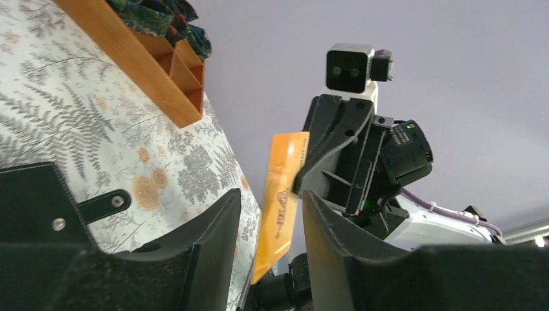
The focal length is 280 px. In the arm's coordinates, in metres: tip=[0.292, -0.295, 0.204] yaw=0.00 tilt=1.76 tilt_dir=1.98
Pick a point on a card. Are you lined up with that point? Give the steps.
Card: at (281, 194)
Going straight down, the gripper lands at: (5, 303)
Error right in the image ≈ 0.012 m
Error up in the image ≈ 0.014 m
Image right, in the arm's axes = (cos(yaw), sin(yaw)) = (cos(0.00), sin(0.00)) = (1.000, 0.000)
Image up, in the arm's axes = (-sin(yaw), cos(yaw)) = (0.000, 1.000)
Move = error right · image right + error up · image up = 0.012 · (1.000, 0.000) + 0.014 · (0.000, 1.000) = (0.012, 0.014) m
Target = tip + move = (0.292, -0.295) + (0.012, 0.014) = (0.304, -0.281) m
Distance to move = √(0.012² + 0.014²) = 0.018 m
Lined up (within 0.02 m)? 0.018 < 0.02, so yes
